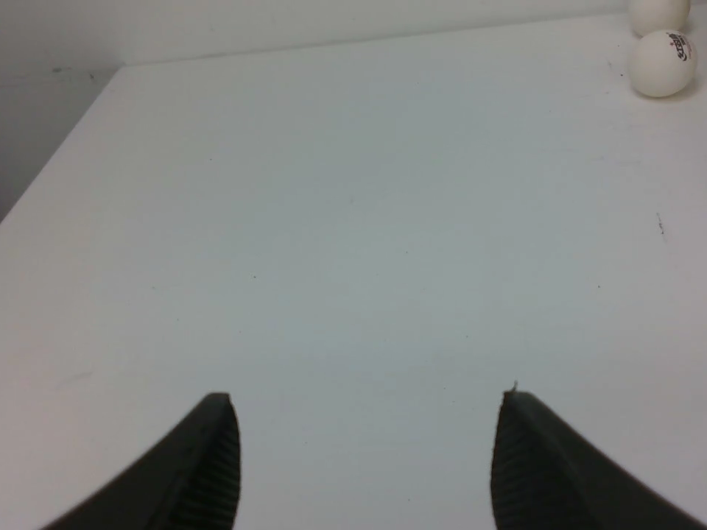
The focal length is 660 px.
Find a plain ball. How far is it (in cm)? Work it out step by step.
Position in the image: (661, 67)
Edges: (663, 30), (663, 96)
Span in pixels = 96 - 30 = 66 px
Physical span ≈ 3.9 cm
Depth = focal length * physical span / span in pixels = 660 * 3.9 / 66 = 39.0 cm
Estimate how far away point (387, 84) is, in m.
0.50
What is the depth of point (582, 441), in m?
0.10
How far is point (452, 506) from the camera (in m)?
0.24
